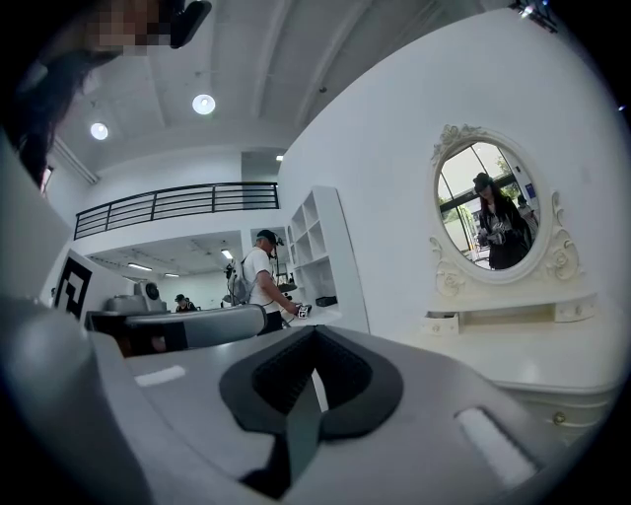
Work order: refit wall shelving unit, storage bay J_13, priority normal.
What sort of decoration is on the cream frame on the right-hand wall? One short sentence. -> It has carved scroll and floral-style ornament.
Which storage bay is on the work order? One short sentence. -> The storage bay is J_13.
The spot at (284, 185) or the spot at (355, 126), which one's closer? -> spot at (355, 126)
I'd like the distance from the camera to the small shelf drawer near (440, 324). (Unit: cm) -> 48.9
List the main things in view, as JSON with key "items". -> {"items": ["gripper", "mirror", "dressing table", "white shelving unit", "black railing", "ceiling lights", "people"]}
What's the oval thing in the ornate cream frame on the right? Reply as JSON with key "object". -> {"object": "mirror"}
